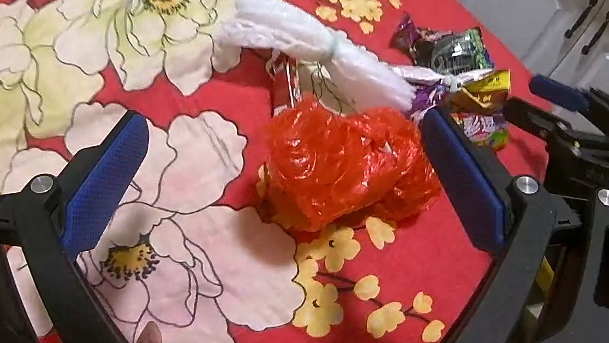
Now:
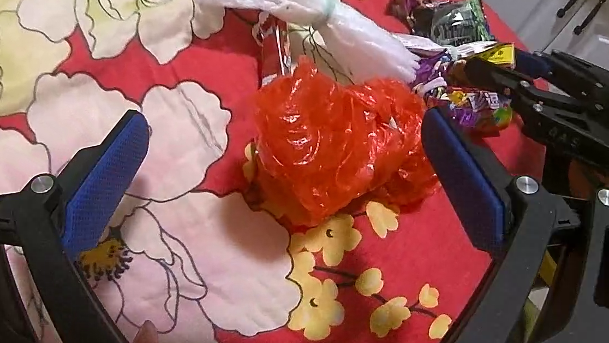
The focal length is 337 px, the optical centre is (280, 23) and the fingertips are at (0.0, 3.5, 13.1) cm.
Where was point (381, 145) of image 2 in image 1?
[375, 166]
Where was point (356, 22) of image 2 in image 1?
[358, 59]
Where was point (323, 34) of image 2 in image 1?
[329, 69]
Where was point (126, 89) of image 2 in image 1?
[154, 117]
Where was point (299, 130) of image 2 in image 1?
[299, 151]
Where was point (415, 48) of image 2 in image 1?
[414, 79]
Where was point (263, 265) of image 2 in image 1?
[271, 269]
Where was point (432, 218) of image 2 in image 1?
[427, 232]
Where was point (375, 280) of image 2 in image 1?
[372, 286]
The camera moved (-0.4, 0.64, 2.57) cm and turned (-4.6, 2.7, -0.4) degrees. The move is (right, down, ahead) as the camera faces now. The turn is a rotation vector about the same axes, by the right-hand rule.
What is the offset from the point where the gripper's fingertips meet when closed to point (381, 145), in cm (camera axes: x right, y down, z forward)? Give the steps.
Match in image 1: (375, 166)
Lens distortion: too large to triangulate
Estimated depth ≈ 13.1 cm
Right of the camera ≈ 4.2 cm
Down from the camera ≈ 5.2 cm
From the fingertips = (right, down, depth) - fingertips = (4.2, 5.2, 13.1) - (0.0, 3.5, 13.1) = (4.2, 1.7, 0.0) cm
Between the fingers? maybe
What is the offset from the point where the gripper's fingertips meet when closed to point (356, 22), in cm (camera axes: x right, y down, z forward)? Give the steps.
Match in image 1: (358, 59)
Lens distortion: small
Without the rotation = (358, 59) rotated by (4.6, -2.7, 0.4) degrees = (341, 32)
Shift in x = 341 - 356 = -15 px
Pixels from centre = 341 - 280 = 61 px
Depth = (focal length · move right - pixels from centre · move ahead) / shift = (337 · (-0.4) - 61 · 2.57) / (-15) = (-134.8 - 156.77) / (-15) = -291.57 / (-15) = 19.4 cm
Right of the camera = (x - centre x) · depth / focal length = (356 - 280) · 19.4 / 337 = 4.4 cm
Down from the camera = (y - centre y) · depth / focal length = (22 - 23) · 19.4 / 337 = -0.1 cm
From the fingertips = (right, down, depth) - fingertips = (4.4, -0.1, 19.4) - (0.0, 3.5, 13.1) = (4.4, -3.6, 6.3) cm
Between the fingers? no
